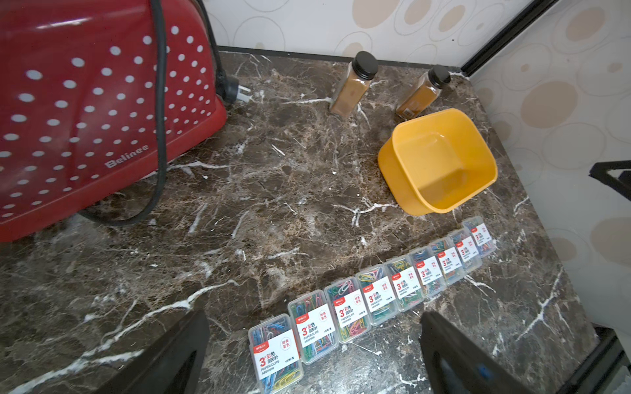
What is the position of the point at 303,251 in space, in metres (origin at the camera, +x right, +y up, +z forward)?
(-0.014, -0.076, 0.331)

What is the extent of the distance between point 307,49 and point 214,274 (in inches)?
18.14

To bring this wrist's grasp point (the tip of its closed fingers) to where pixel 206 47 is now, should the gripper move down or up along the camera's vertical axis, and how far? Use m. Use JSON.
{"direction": "up", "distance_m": 0.191}

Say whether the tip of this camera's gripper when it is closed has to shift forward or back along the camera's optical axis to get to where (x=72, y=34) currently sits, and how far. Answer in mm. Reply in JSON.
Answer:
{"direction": "forward", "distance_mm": 44}

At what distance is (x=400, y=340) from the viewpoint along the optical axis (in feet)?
1.113

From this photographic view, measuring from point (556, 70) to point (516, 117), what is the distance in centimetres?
11.8

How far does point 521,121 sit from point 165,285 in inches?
34.97

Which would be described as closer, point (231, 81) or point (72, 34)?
point (72, 34)

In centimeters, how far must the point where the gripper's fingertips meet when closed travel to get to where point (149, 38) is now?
22.3

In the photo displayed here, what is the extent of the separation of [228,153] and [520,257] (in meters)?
0.640

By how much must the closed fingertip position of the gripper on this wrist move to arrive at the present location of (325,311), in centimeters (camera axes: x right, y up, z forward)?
(1.7, -9.1, 19.5)

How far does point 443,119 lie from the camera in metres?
0.471

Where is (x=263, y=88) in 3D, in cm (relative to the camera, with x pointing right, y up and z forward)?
(-8.9, 18.2, 39.6)

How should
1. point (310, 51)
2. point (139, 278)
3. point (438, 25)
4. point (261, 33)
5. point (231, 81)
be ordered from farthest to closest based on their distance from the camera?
point (438, 25) > point (310, 51) > point (261, 33) > point (231, 81) > point (139, 278)

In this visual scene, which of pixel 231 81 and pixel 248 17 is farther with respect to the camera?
pixel 248 17

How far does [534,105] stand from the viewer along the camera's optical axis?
1.930ft

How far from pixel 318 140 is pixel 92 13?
302mm

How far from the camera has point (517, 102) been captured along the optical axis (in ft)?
2.028

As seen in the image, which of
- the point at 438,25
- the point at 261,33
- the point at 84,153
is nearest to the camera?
the point at 84,153

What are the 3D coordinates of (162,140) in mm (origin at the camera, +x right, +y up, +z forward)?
(-129, 45, 190)

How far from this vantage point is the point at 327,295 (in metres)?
0.303

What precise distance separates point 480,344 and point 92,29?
0.610m

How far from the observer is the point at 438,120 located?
0.463m

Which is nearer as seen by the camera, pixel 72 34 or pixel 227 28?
pixel 72 34

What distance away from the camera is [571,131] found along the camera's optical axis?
1.764 ft

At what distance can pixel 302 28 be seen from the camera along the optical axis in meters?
0.444

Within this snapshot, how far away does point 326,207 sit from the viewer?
366mm
